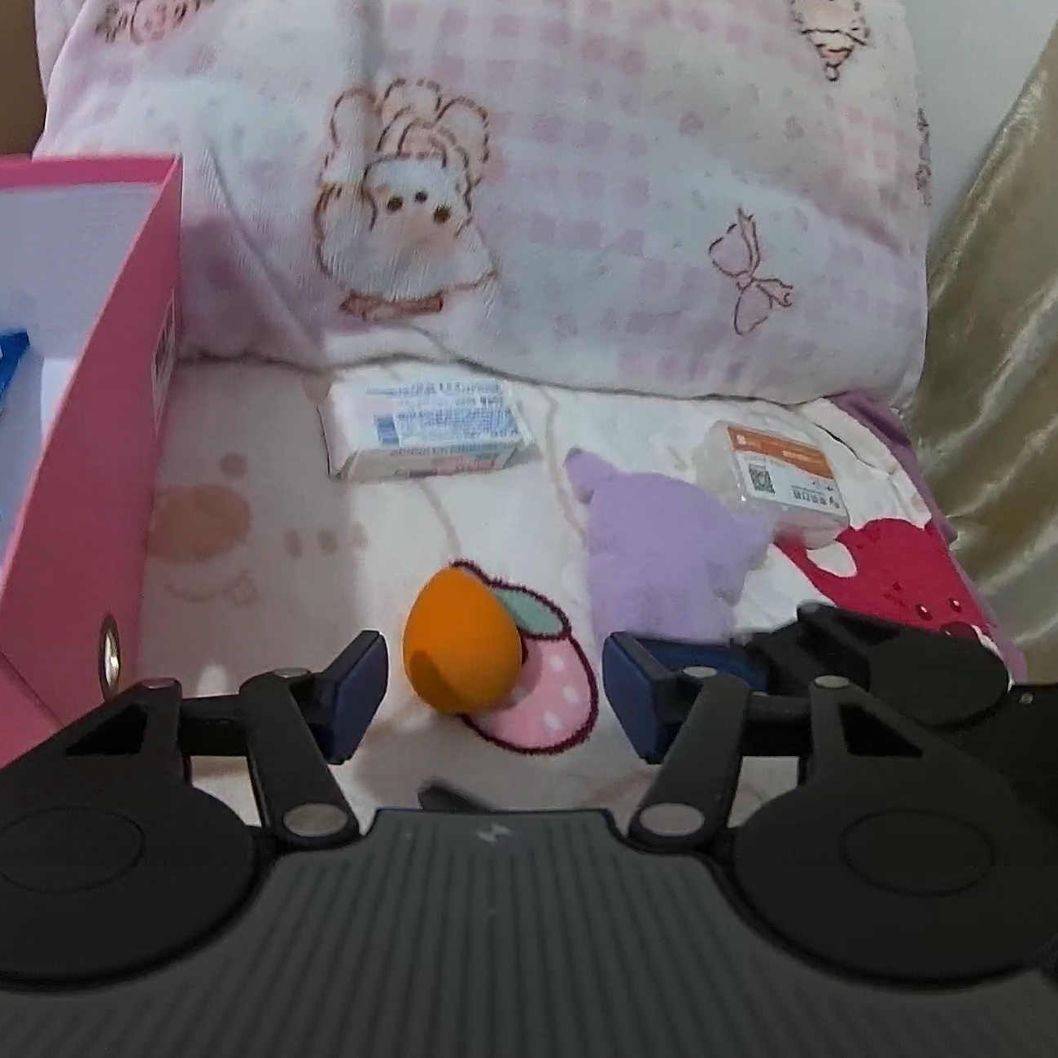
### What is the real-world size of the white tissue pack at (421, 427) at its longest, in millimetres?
about 88 millimetres

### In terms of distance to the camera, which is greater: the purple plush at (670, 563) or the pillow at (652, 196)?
the pillow

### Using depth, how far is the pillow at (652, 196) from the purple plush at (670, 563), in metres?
about 0.196 metres

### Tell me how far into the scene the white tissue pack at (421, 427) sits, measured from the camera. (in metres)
about 0.253 metres

